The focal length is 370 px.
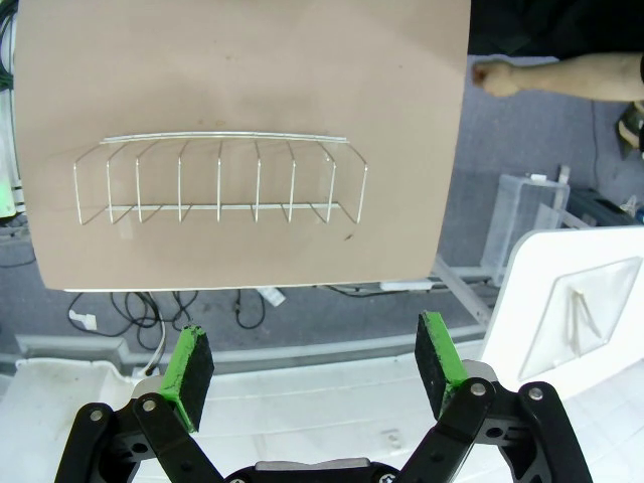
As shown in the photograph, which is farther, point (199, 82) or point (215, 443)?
point (215, 443)

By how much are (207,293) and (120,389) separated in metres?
0.64

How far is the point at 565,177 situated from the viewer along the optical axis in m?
1.56

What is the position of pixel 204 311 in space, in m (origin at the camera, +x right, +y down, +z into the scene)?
(-0.531, 0.276, 1.522)

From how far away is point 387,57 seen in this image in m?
0.41

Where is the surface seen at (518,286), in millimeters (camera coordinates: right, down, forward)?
(365, 72, 626)

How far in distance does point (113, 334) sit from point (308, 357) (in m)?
0.95

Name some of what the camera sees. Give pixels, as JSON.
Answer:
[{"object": "silver wire rack", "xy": [219, 180]}]

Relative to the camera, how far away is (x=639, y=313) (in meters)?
0.84

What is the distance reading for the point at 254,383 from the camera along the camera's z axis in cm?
160.0

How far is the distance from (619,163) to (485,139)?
112.0 cm

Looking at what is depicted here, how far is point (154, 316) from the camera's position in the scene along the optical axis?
58.63 inches

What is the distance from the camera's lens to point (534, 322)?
27.21 inches

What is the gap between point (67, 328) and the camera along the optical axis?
1.42 metres

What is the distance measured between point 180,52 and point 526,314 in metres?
0.76

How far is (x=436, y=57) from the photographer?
415 millimetres

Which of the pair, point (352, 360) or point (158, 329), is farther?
point (352, 360)

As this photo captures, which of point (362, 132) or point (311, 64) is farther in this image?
point (362, 132)
